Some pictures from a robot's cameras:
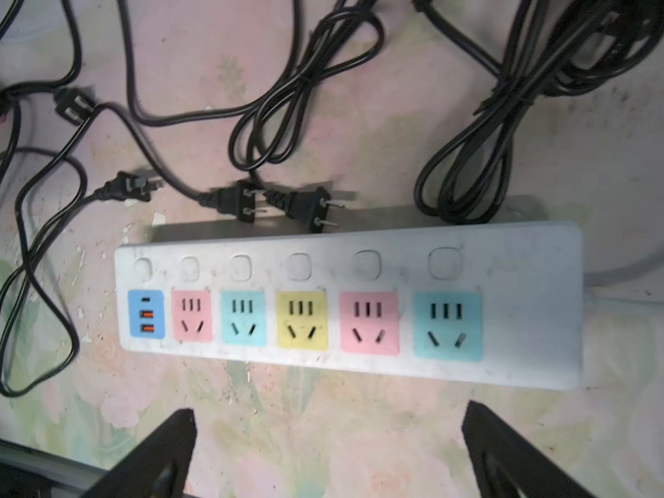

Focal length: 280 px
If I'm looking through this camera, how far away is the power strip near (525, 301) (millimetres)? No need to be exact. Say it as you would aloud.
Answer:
One hundred forty millimetres.
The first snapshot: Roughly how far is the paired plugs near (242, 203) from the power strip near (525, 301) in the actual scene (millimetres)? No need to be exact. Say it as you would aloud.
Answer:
One hundred seventy-eight millimetres.
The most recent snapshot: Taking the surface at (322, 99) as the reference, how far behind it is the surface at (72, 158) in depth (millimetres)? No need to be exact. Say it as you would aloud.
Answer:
Sixty-seven millimetres.
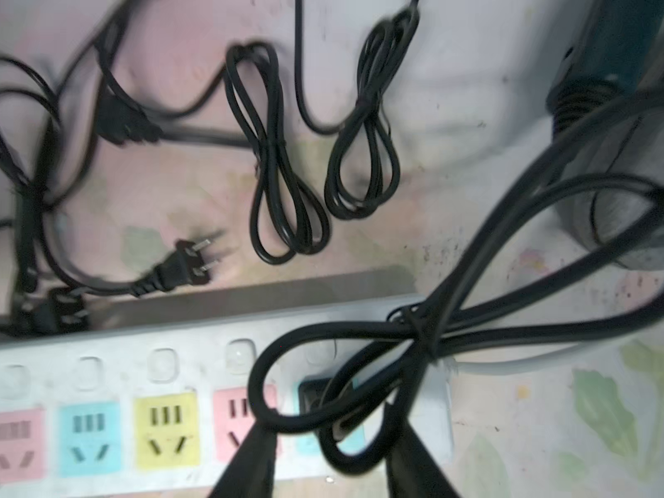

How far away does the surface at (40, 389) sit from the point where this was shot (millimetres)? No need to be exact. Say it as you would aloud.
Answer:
One hundred forty-three millimetres.
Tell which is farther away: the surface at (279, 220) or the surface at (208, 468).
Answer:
The surface at (279, 220).
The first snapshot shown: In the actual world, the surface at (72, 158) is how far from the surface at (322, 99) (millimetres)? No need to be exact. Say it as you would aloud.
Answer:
Two hundred fifty-seven millimetres.
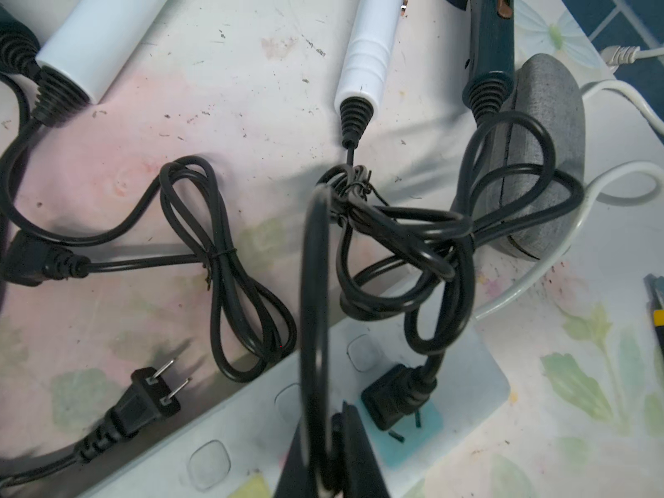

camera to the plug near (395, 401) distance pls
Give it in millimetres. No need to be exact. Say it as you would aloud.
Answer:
One hundred twenty-four millimetres.
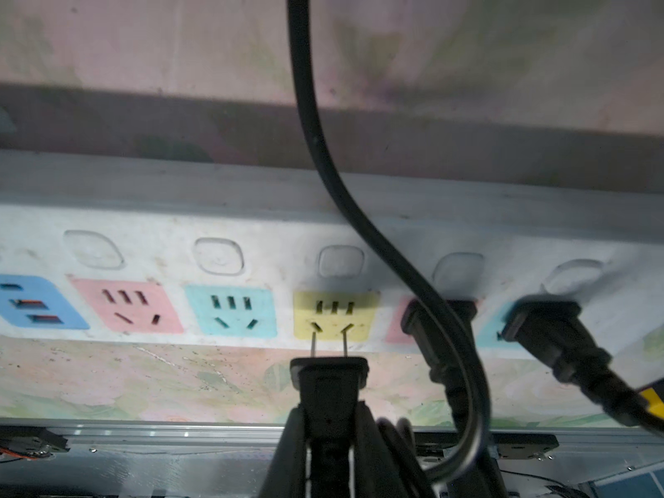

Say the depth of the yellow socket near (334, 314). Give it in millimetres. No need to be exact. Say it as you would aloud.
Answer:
One hundred eleven millimetres.
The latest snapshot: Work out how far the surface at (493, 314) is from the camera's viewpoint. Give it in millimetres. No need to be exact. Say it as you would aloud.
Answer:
One hundred twenty millimetres.
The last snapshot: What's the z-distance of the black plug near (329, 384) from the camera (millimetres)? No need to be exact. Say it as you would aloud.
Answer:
Eighty-five millimetres.
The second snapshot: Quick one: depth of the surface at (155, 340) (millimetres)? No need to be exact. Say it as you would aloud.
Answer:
One hundred forty-five millimetres.
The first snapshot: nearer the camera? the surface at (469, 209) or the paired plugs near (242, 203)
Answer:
The surface at (469, 209).
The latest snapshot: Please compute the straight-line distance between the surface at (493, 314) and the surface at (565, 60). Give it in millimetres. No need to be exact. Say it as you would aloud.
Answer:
Eighty-four millimetres.
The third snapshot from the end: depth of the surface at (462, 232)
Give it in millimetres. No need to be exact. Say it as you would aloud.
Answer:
One hundred seventy-seven millimetres.
